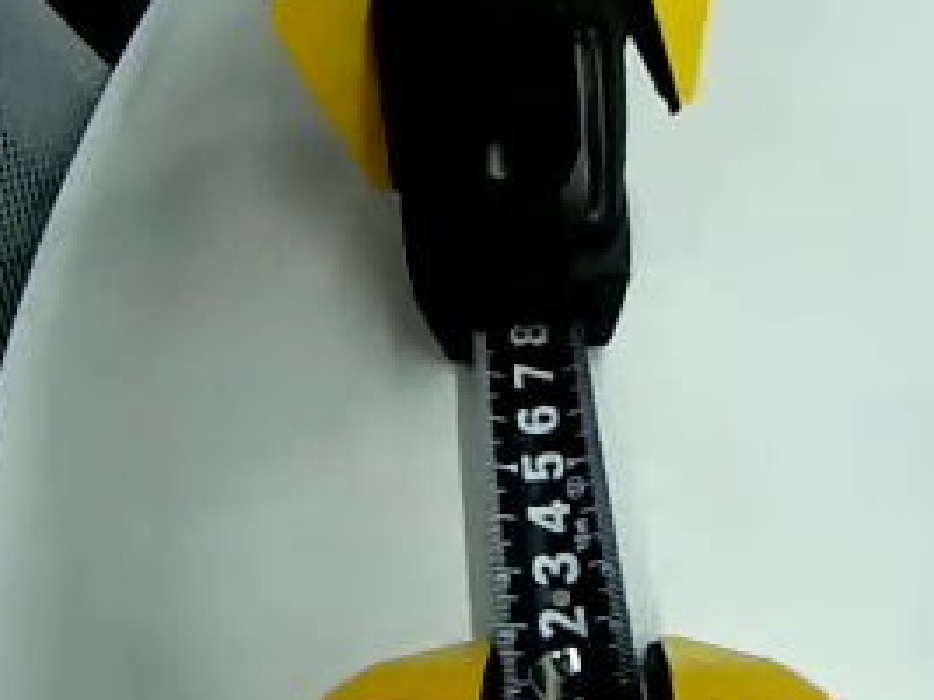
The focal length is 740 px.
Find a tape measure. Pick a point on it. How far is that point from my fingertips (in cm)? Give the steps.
Where the fingertips would meet: at (604, 636), depth ≈ 12.5 cm
Tape measure: at (564, 649), depth ≈ 11.4 cm
Ahead = object depth - fingertip depth = 11.4 - 12.5 = -1.1 cm
Right of the fingertips ≈ -0.7 cm
Down from the fingertips ≈ -0.3 cm
Total distance = √(ahead² + right² + down²) = √((-1.1)² + (-0.7)² + (-0.3)²) = 1.3 cm
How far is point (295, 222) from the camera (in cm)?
18.8
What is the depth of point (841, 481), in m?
0.147
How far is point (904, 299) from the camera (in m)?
0.174
